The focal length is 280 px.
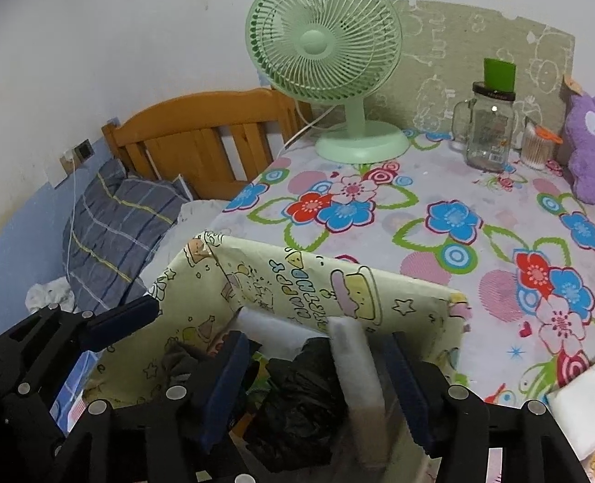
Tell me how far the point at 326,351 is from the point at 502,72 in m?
0.43

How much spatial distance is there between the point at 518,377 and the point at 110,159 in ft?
4.64

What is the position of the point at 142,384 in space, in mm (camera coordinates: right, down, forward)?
(-116, 101, 166)

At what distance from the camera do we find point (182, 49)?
602mm

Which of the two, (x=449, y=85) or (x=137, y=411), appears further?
(x=449, y=85)

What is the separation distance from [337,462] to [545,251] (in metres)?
0.32

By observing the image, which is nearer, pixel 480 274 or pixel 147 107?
pixel 480 274

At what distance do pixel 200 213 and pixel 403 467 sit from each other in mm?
599

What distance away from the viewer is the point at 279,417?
0.14 metres

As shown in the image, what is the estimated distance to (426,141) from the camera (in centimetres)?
47.8

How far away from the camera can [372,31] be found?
0.883 ft

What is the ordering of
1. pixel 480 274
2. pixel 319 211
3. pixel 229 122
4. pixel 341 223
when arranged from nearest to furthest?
pixel 480 274 → pixel 341 223 → pixel 319 211 → pixel 229 122

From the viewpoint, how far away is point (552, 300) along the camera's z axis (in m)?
0.20

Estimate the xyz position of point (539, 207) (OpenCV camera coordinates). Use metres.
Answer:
(0.345, -0.059, 0.294)

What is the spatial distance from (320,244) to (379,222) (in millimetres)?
77

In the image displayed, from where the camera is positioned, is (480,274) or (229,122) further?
(229,122)

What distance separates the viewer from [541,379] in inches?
5.88

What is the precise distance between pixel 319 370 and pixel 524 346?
18.8 cm

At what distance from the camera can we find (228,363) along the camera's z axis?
9.0 centimetres

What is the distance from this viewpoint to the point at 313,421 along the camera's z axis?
5.21 inches

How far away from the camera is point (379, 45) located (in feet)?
0.93

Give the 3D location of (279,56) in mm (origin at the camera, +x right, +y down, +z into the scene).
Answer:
(-29, -257, 330)

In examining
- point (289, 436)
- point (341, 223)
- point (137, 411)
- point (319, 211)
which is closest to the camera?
point (137, 411)
